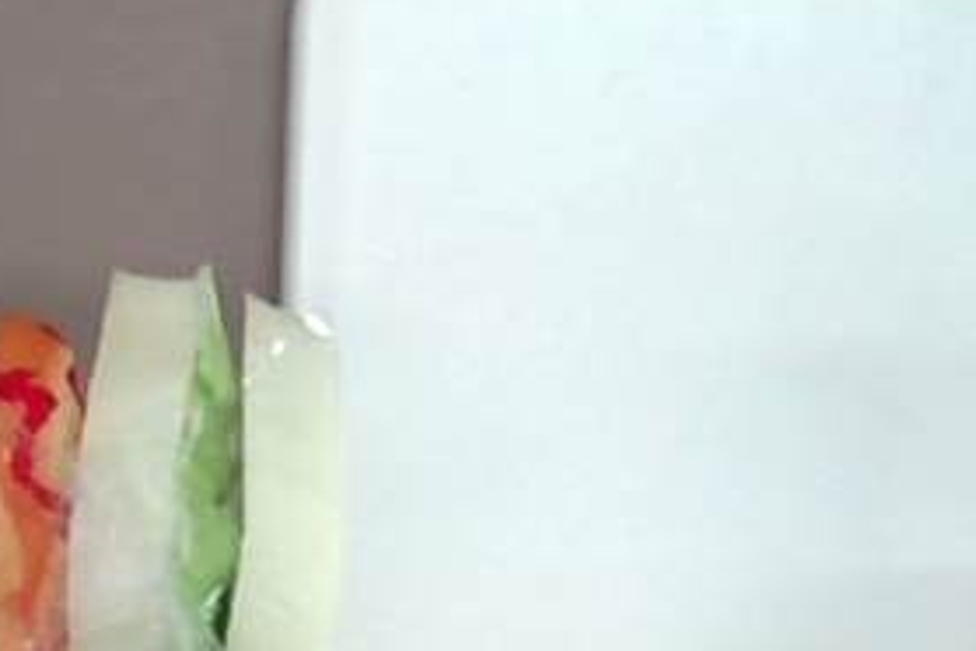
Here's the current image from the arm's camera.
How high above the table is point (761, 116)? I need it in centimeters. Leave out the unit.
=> 0
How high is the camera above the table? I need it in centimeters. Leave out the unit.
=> 41
